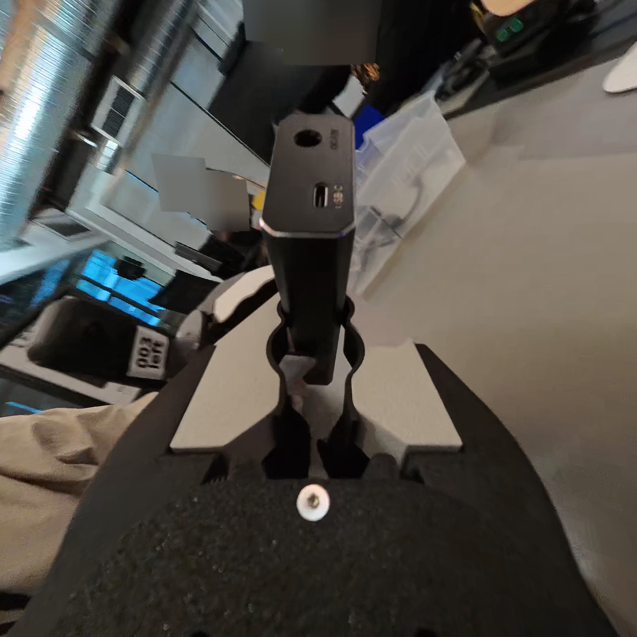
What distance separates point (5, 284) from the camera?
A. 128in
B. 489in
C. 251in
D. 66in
A.
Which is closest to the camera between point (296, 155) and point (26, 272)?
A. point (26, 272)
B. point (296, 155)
B.
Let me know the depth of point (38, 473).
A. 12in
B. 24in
A.
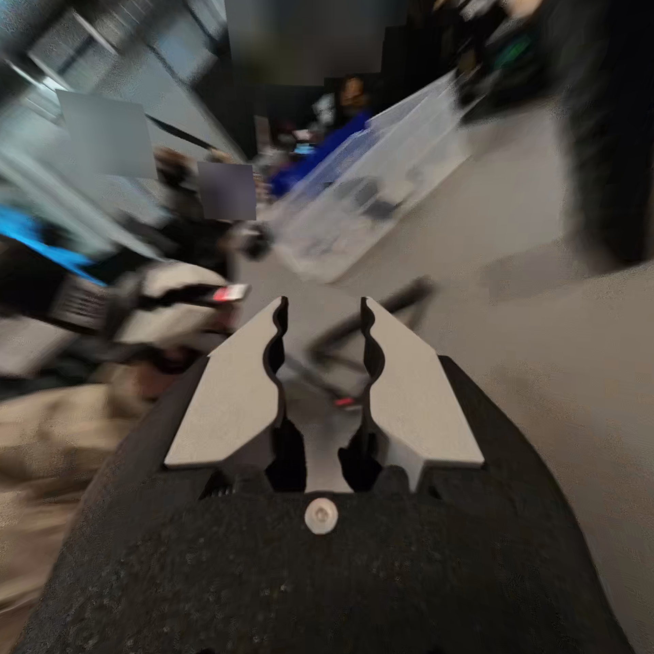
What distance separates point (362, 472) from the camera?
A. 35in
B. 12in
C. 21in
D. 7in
D.
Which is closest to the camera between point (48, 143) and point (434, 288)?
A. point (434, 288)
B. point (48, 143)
A.
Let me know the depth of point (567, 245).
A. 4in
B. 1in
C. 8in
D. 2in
C.
